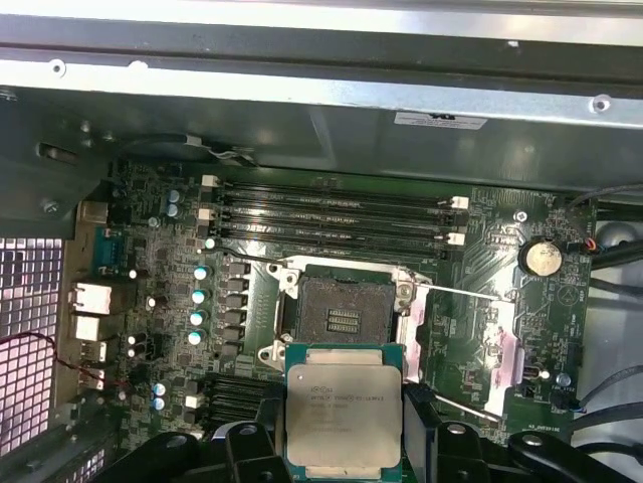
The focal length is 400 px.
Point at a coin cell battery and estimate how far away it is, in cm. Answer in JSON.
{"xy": [545, 259], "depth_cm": 23.2}
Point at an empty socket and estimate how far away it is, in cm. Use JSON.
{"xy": [342, 311], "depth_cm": 24.8}
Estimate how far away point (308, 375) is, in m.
0.149
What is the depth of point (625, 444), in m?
0.245
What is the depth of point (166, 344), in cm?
26.2
